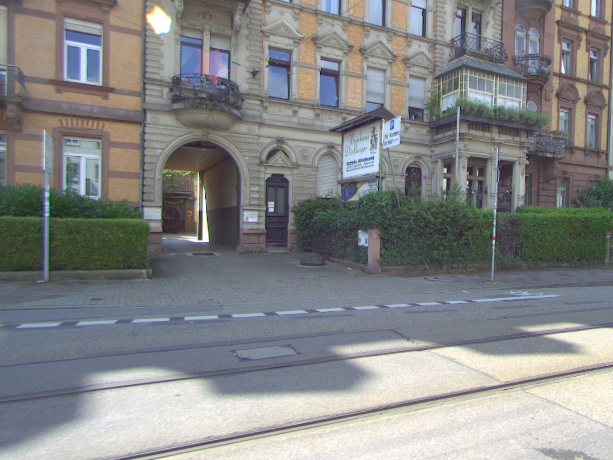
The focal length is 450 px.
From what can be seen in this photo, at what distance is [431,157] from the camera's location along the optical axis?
2026cm

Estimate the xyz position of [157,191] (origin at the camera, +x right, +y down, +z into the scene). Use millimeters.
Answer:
(-5187, -1297, 16309)

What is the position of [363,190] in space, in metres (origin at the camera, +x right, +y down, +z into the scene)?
(1.71, -1.13, 13.10)

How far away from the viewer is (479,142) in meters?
19.3

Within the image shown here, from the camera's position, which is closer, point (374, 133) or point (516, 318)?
point (516, 318)

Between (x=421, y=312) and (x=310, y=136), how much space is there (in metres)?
12.3

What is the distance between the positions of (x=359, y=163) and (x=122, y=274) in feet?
24.2

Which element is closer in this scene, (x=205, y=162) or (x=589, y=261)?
(x=589, y=261)

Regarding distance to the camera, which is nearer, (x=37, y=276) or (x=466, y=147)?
(x=37, y=276)

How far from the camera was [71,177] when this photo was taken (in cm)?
1596

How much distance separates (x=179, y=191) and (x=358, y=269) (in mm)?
35099

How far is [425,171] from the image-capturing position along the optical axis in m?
20.6

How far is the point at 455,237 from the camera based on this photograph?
45.5ft

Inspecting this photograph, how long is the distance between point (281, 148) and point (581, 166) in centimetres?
1814

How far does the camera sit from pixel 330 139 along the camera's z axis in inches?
729

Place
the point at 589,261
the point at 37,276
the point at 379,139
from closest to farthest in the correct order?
1. the point at 37,276
2. the point at 379,139
3. the point at 589,261

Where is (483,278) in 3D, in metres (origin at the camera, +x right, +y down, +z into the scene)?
(4.86, 1.27, 11.80)

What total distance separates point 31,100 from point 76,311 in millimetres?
10513

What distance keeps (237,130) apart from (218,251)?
14.5ft

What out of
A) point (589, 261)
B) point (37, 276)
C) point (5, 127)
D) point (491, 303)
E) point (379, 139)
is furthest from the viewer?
point (589, 261)

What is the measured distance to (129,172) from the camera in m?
16.1

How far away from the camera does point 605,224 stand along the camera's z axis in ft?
53.5

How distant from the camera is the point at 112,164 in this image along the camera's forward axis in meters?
15.9
